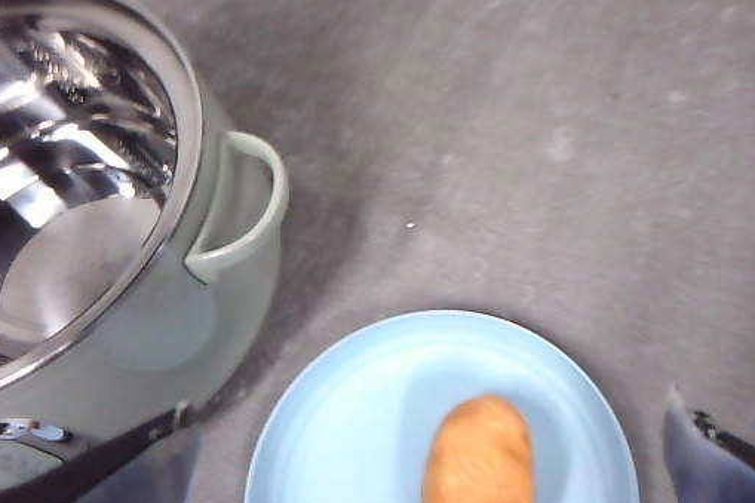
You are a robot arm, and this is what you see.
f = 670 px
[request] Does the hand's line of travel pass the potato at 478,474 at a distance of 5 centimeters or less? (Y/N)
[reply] N.
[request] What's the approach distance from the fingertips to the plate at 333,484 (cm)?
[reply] 18.6 centimeters.
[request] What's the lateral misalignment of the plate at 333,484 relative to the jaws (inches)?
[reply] Left 2.2 inches.
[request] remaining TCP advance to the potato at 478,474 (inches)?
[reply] 5.7 inches.
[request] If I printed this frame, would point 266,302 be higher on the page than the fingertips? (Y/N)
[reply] Y.
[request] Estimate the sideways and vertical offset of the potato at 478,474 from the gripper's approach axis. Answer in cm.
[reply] Right 2.0 centimeters; down 11.9 centimeters.
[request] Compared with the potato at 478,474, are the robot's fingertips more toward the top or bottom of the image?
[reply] Top.
